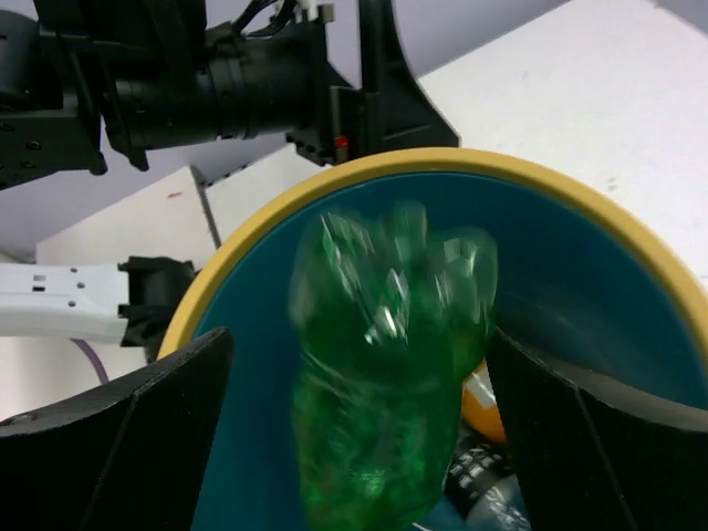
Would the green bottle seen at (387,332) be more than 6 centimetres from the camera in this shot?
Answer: yes
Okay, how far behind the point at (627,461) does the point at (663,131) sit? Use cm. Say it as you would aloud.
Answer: forty-five centimetres
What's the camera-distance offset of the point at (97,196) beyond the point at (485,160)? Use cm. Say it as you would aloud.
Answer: forty-two centimetres
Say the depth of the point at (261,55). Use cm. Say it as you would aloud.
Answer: twenty-four centimetres
